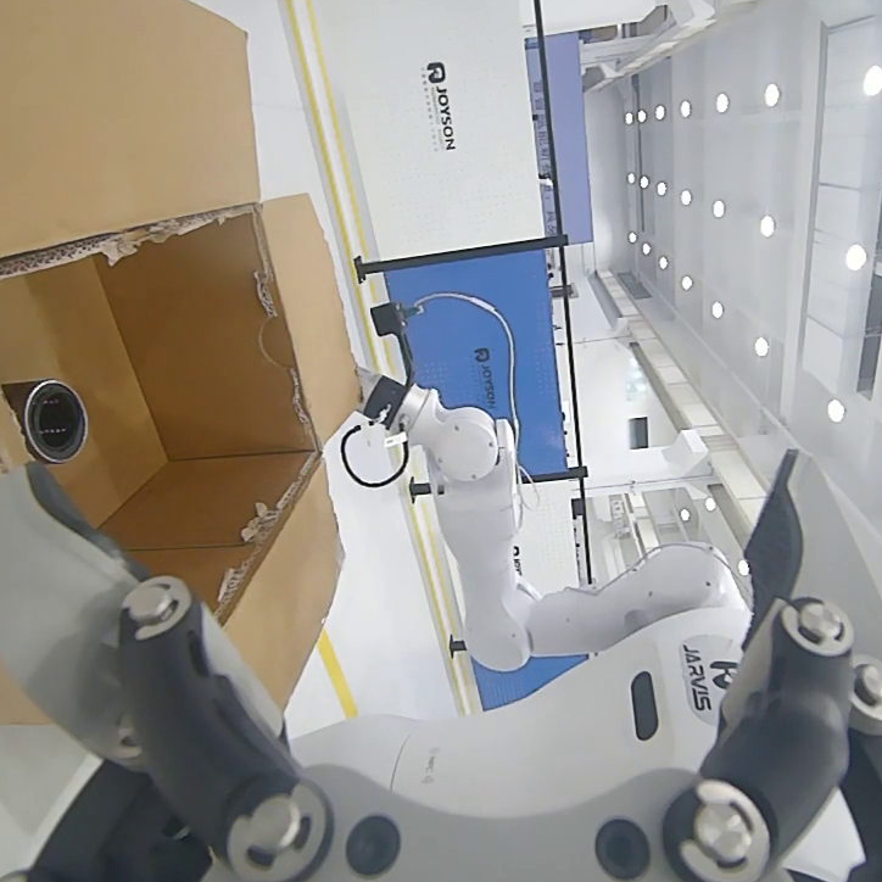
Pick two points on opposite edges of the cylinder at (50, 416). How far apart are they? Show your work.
True size ≈ 5.0 cm
Edges: (35, 381), (69, 459)
Apparent size = √((69 - 35)² + (459 - 381)²) = 85 px
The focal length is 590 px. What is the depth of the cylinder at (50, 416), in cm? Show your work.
Distance = focal length × true size / apparent size = 590 × 5.0 / 85 = 34.7 cm
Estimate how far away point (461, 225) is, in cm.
292.4
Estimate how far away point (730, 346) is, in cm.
846.1
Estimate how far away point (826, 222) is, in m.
6.542
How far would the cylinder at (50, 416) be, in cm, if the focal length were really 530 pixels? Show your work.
Distance = focal length × true size / apparent size = 530 × 5.0 / 85 = 31.2 cm
